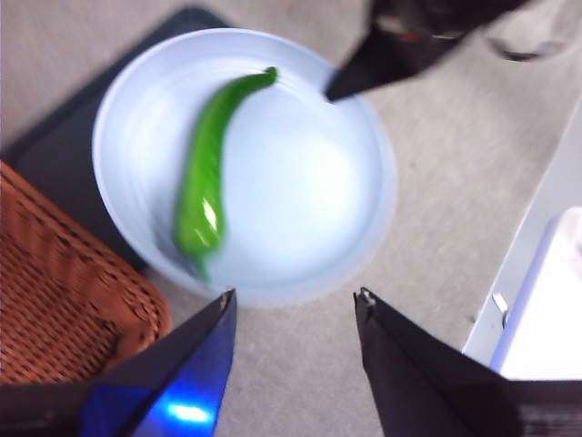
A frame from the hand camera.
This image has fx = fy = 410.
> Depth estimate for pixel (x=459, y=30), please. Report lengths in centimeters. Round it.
Its depth is about 24 cm.
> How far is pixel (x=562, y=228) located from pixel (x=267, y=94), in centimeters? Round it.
roughly 34 cm
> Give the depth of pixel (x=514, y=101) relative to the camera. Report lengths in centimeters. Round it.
That's 50 cm.
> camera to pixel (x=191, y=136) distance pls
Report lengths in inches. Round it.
Around 11 in.
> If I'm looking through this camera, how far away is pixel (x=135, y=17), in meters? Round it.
Pixel (x=135, y=17) sits about 0.44 m away.
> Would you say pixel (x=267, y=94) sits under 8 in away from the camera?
no
